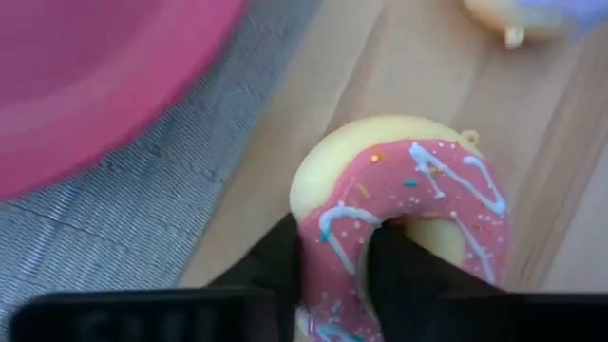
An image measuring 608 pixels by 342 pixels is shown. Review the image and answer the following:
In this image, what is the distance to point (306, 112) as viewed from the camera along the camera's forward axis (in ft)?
0.374

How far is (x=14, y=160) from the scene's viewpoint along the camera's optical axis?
0.081m

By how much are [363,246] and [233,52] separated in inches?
3.05

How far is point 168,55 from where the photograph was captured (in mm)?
88

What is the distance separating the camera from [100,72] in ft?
0.296

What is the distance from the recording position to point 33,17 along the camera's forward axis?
8.9cm

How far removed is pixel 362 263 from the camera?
0.280 ft

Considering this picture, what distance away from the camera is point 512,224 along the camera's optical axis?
0.140 metres

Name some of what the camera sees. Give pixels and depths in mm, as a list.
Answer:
- pink-iced donut (418, 209): 87 mm

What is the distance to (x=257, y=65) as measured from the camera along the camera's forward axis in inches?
4.27

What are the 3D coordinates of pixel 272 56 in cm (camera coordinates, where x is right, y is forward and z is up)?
(-1.2, 10.9, 4.2)

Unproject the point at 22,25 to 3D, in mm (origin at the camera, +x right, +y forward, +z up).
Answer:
(-83, 89, 43)

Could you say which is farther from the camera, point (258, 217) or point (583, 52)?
point (583, 52)

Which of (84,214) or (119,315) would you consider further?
(84,214)

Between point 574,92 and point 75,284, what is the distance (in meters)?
0.218

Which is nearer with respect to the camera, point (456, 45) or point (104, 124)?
point (104, 124)

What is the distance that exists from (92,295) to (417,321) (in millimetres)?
59
